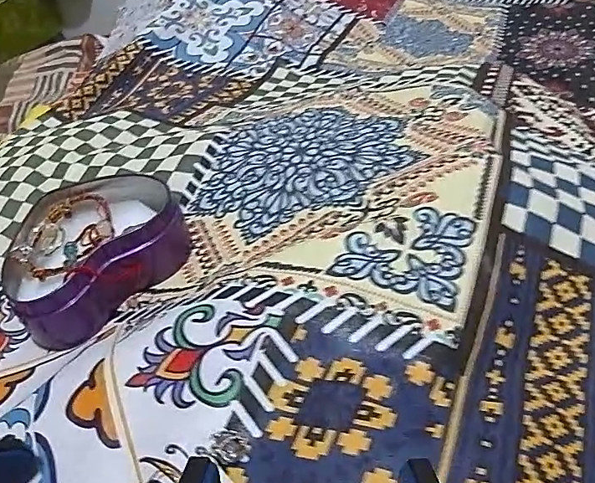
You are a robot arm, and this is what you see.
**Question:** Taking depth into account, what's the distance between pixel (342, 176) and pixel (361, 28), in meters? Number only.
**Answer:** 0.386

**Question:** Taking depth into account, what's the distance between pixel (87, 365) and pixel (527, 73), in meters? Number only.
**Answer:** 0.552

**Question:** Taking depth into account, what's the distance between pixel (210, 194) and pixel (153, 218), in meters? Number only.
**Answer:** 0.064

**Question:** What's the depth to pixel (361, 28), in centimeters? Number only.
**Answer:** 58.8

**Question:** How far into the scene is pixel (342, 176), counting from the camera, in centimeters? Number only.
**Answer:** 28.0

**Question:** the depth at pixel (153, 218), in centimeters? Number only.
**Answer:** 23.9

